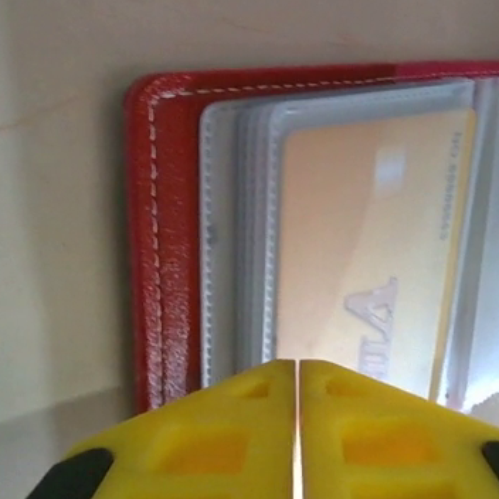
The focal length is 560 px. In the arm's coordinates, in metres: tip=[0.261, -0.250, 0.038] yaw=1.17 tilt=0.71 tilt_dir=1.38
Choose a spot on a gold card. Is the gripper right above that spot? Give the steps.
Gold card: pixel (365, 254)
Spot straight below the gripper: (260, 359)
Gap right in the picture ≈ 0.025 m
Gap up in the picture ≈ 0.014 m
Picture right, in the arm's axes = (cos(yaw), sin(yaw)) = (cos(1.17), sin(1.17)) = (0.390, 0.921)
Picture up, in the arm's axes = (-sin(yaw), cos(yaw)) = (-0.921, 0.390)
Move = gap right × picture right + gap up × picture up = 0.025 × (0.390, 0.921) + 0.014 × (-0.921, 0.390) = (-0.003, 0.028) m
New position = tip + move = (0.261, -0.250) + (-0.003, 0.028) = (0.258, -0.222) m
Distance to move = √((-0.003)² + 0.028²) = 0.028 m
Lined up (within 0.02 m)? 0.028 ≥ 0.02, so no
